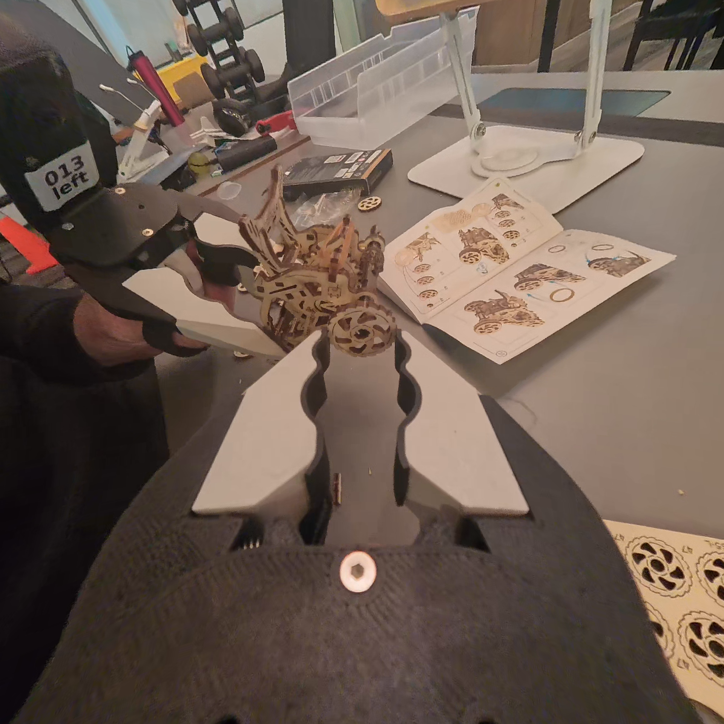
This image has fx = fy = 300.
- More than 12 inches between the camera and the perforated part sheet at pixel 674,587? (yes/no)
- No.
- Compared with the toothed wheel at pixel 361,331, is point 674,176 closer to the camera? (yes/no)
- No.
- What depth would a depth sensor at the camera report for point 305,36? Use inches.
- Point 305,36 sits about 50.1 inches away.
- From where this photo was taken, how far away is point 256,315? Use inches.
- I'd estimate 12.9 inches.
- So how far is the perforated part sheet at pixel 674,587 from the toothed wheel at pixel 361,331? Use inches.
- approx 6.7 inches
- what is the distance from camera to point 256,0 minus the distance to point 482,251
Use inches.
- About 131.8 inches further away.
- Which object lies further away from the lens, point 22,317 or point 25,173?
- The farther one is point 22,317.
